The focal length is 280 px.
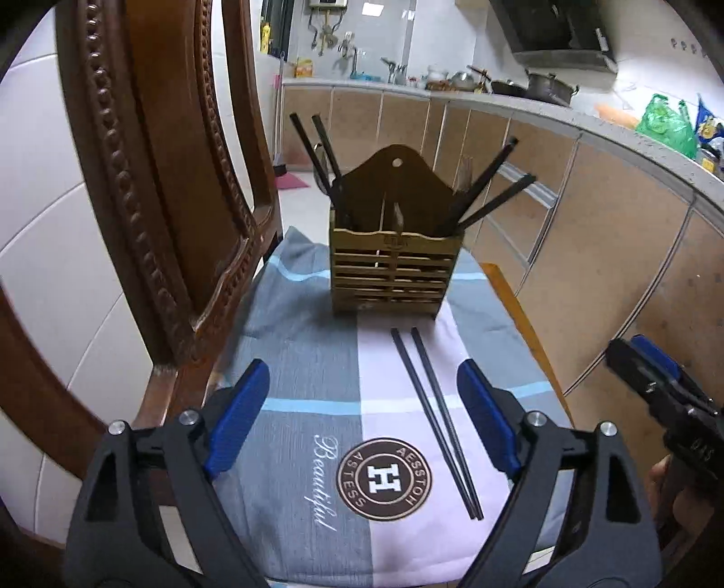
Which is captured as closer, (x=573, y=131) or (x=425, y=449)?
(x=425, y=449)

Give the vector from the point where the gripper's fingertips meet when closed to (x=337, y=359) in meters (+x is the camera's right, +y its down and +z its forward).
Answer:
(-0.027, 0.044, 0.169)

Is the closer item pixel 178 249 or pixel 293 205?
pixel 178 249

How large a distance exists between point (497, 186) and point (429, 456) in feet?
3.41

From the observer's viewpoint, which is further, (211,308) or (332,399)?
(332,399)

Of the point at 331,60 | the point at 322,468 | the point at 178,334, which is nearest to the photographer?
the point at 178,334

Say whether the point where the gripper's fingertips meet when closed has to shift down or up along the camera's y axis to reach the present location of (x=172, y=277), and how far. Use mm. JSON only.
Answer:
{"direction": "up", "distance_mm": 42}

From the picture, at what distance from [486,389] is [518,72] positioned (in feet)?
7.27

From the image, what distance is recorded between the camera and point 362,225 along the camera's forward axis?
0.32 m

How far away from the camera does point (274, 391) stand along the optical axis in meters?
0.26

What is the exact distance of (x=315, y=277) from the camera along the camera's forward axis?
39.9 cm

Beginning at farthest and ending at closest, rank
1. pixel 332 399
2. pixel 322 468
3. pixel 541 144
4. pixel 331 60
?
pixel 331 60
pixel 541 144
pixel 332 399
pixel 322 468

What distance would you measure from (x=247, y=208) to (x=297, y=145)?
79.24 inches

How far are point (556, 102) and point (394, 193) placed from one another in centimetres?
108.5

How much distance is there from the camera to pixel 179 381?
0.15 m

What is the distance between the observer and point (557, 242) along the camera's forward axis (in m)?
0.66

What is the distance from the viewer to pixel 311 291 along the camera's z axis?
37.4 centimetres

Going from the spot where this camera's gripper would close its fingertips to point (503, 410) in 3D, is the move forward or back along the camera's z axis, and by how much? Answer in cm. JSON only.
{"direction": "back", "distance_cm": 5.6}

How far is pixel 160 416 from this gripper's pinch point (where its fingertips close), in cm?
14.0

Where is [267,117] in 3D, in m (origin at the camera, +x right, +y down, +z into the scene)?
(-0.589, -1.052, 1.413)

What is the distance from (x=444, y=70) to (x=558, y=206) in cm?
172.2

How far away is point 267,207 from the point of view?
0.36 m

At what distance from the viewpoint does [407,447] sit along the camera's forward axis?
0.732ft

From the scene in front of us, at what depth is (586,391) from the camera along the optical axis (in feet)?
1.63

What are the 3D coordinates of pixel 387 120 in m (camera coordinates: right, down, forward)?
(0.186, -1.274, 1.850)

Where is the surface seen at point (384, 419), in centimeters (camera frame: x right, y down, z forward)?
(2.1, 12.7, 24.5)

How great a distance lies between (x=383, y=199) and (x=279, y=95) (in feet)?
5.53
